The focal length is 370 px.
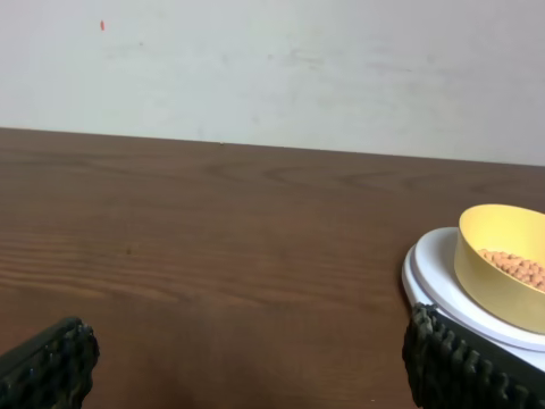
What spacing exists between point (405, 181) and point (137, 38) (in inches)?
17.54

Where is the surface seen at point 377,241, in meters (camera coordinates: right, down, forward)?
(0.117, 0.041, 0.420)

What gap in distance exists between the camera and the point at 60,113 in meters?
0.565

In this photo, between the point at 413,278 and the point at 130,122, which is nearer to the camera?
the point at 413,278

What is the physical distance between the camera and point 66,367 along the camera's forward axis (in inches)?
3.23

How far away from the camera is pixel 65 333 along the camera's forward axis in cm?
8.2

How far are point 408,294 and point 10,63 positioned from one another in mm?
617

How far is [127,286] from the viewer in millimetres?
316

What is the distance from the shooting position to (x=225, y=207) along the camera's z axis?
0.443 m

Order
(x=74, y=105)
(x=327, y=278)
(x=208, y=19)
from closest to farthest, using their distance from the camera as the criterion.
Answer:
(x=327, y=278)
(x=208, y=19)
(x=74, y=105)

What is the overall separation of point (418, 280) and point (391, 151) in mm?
355

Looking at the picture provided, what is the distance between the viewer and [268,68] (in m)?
0.553

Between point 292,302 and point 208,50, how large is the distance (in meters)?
0.392

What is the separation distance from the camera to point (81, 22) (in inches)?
19.82

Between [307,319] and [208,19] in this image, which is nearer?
[307,319]

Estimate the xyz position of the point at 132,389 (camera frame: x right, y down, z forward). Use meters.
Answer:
(-0.093, 0.123, 0.238)

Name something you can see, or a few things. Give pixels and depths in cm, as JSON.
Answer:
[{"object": "bowl", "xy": [531, 270], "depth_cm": 32.6}]

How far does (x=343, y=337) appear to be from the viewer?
0.300 metres
